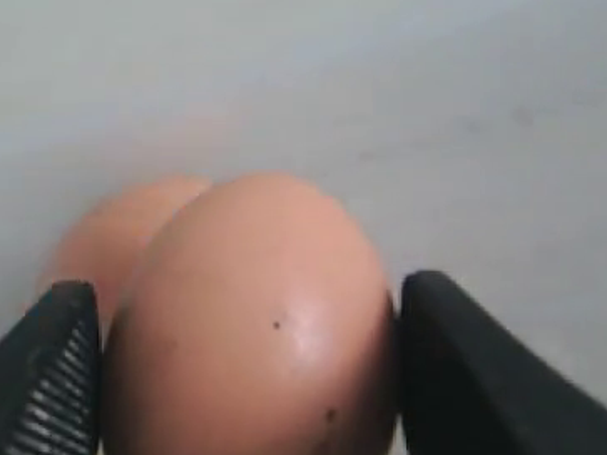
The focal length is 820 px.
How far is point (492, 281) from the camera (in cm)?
18.4
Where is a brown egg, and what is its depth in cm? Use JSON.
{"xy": [248, 419], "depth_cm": 9.8}
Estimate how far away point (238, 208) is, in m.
0.11
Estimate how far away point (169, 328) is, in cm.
10.5
